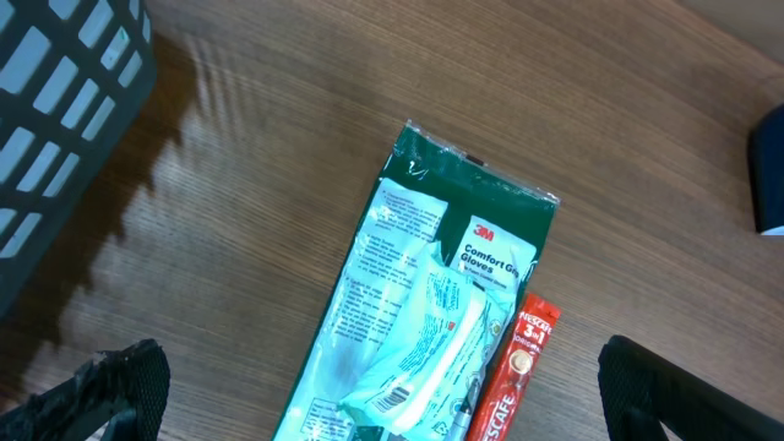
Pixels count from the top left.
required lateral move for the red coffee stick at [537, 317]: right
jaw tips to the red coffee stick forward along the approach axis: 16.9 centimetres
